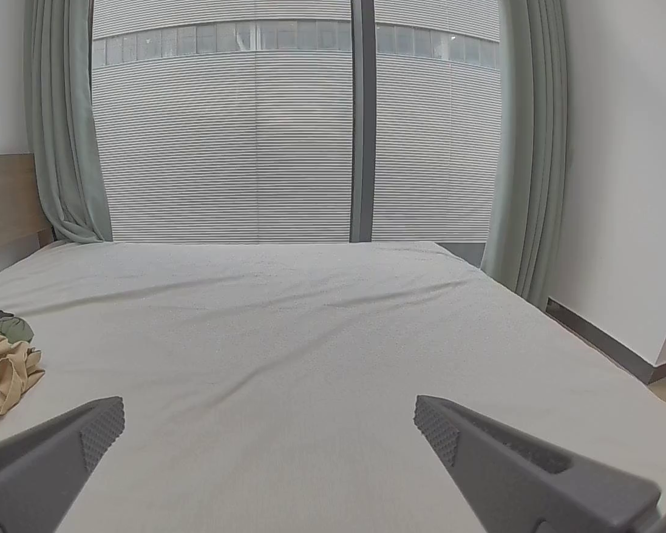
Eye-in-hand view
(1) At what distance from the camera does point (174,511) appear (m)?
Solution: 0.291 m
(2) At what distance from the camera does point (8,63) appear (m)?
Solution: 0.772 m
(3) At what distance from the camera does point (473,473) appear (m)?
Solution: 0.076 m
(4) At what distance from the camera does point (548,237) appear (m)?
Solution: 1.513 m
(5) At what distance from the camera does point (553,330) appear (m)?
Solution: 0.760 m
